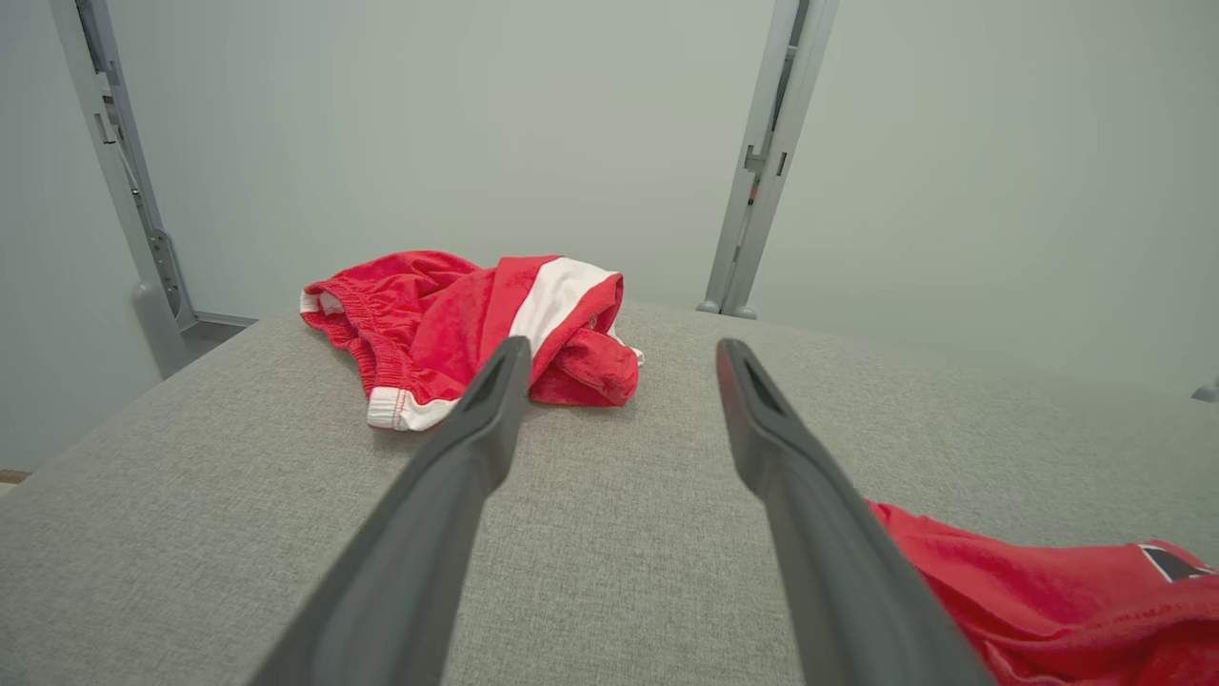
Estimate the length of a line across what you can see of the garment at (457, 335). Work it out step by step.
Real span ≈ 19.1 cm
Edges: (344, 349), (616, 316)
Apparent span = √((616 − 344)² + (349 − 316)²) = 274 px
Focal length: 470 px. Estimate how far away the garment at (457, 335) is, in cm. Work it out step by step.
Depth = focal length × real span / apparent span = 470 × 19.1 / 274 = 32.8 cm
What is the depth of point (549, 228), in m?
0.78
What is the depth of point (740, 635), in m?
0.20
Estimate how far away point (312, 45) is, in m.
0.67
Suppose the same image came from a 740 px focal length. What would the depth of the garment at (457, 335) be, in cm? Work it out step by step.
Depth = focal length × real span / apparent span = 740 × 19.1 / 274 = 51.6 cm
